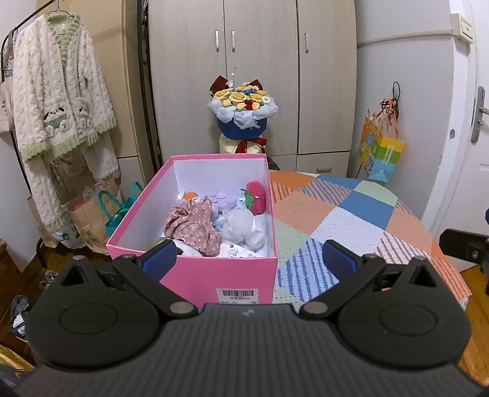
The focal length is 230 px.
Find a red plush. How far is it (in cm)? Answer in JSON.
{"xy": [255, 188], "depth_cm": 45.5}
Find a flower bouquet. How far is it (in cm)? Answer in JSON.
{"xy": [243, 108], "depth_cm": 78.0}
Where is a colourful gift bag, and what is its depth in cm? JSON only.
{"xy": [381, 151], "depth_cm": 77.1}
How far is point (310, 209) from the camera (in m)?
0.476
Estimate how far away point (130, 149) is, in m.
1.140
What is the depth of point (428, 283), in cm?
6.4
